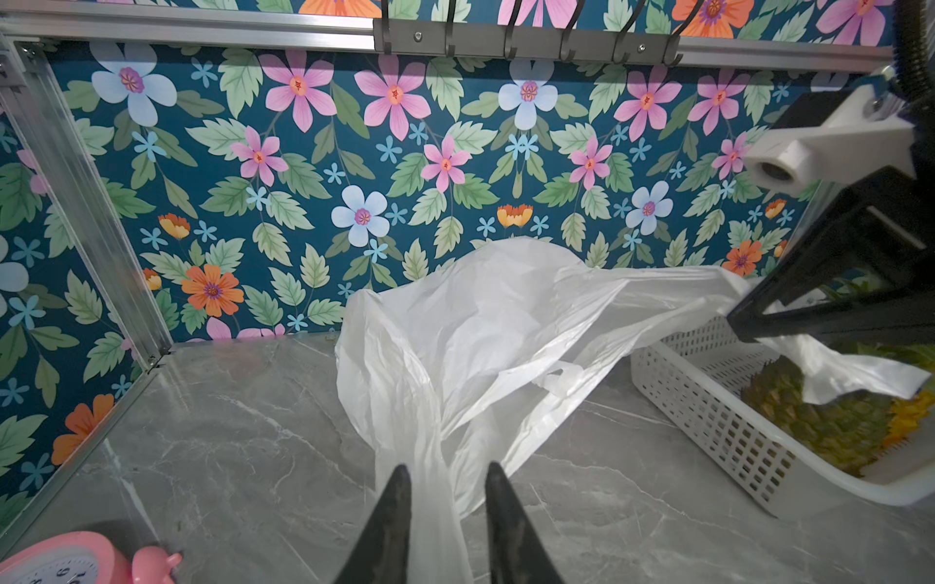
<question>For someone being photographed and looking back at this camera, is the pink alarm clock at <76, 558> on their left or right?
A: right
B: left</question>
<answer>A</answer>
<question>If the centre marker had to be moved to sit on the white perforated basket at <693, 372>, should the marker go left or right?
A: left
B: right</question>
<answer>B</answer>
